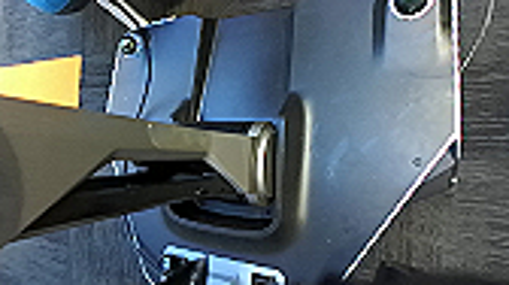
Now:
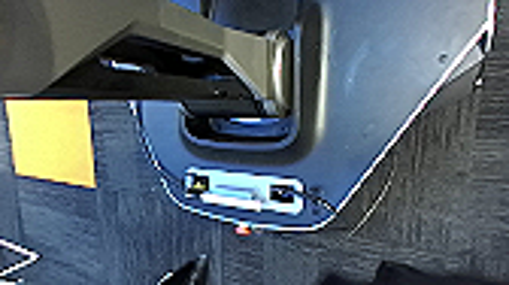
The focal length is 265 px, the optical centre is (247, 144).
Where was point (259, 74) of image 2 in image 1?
[241, 170]
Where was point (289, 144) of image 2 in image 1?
[271, 232]
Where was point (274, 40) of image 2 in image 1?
[258, 134]
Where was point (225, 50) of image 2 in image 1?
[209, 150]
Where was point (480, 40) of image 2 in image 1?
[450, 148]
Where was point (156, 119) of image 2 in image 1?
hidden
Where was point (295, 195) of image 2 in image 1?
out of view
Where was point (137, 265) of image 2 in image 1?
out of view
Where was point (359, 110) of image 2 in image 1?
[340, 204]
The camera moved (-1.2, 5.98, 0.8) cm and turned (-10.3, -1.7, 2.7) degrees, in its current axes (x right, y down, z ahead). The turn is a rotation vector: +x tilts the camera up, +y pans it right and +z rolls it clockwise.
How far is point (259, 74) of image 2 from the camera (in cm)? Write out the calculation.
In image 1: (241, 170)
Lens distortion: small
Without the rotation = (241, 170) rotated by (10.3, 1.7, -2.7) degrees = (249, 122)
Shift in y = 122 − 74 = 48 px
Pixels from centre = 122 − 144 = -22 px
Depth = (focal length × move down − pixels from centre × move ahead) ÷ shift = (265 × 5.98 − (-22) × 0.8) ÷ 48 = (1584.7 − (-17.6)) ÷ 48 = 1602.3 ÷ 48 = 33.4 cm
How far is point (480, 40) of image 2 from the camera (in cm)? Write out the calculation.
In image 1: (450, 148)
Lens distortion: small
Without the rotation = (450, 148) rotated by (10.3, 1.7, -2.7) degrees = (465, 89)
Shift in y = 89 − 40 = 49 px
Pixels from centre = 89 − 144 = -55 px
Depth = (focal length × move down − pixels from centre × move ahead) ÷ shift = (265 × 5.98 − (-55) × 0.8) ÷ 49 = (1584.7 − (-44)) ÷ 49 = 1628.7 ÷ 49 = 33.2 cm
